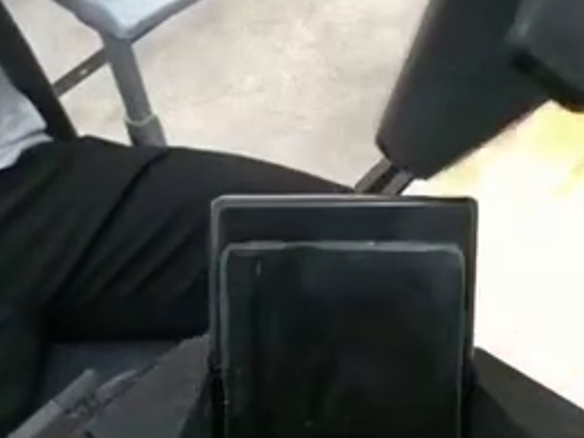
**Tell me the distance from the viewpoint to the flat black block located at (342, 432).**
Roughly 0.090m.

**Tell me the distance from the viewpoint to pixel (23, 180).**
Roughly 0.698m.

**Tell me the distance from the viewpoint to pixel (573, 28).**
Roughly 0.073m.

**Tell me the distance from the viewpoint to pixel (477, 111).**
Roughly 0.116m.

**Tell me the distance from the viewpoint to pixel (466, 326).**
Roughly 0.091m.

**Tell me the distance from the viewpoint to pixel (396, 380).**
Roughly 0.090m.

